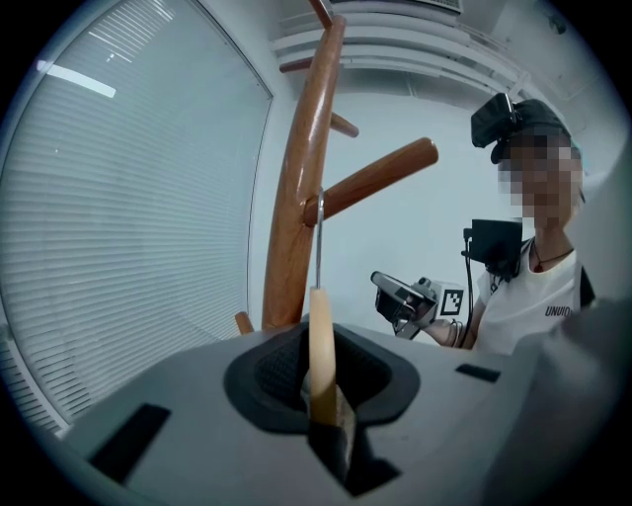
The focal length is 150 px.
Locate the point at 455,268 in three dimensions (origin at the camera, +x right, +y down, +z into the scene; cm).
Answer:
(90.3, 11.0, 76.2)

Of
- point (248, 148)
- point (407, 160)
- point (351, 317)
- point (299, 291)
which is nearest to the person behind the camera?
point (407, 160)

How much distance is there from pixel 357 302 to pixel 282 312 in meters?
0.902

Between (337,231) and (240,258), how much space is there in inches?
24.56

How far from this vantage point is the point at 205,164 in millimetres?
514

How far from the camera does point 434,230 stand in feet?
2.613

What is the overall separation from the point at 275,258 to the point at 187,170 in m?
0.668

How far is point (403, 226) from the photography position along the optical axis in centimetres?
84.8

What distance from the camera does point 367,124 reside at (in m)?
0.880

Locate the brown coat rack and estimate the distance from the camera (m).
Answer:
(301, 188), 0.111 m

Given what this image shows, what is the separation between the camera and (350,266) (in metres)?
0.936

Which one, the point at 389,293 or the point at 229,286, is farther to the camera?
the point at 229,286

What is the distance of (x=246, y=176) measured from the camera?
0.784m

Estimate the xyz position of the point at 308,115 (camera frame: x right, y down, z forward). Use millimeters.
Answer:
(-7, -112, 97)

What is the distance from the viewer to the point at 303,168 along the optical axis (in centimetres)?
9.9

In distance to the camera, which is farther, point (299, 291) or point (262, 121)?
point (262, 121)

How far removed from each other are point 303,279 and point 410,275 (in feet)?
3.099

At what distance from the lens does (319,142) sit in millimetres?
104
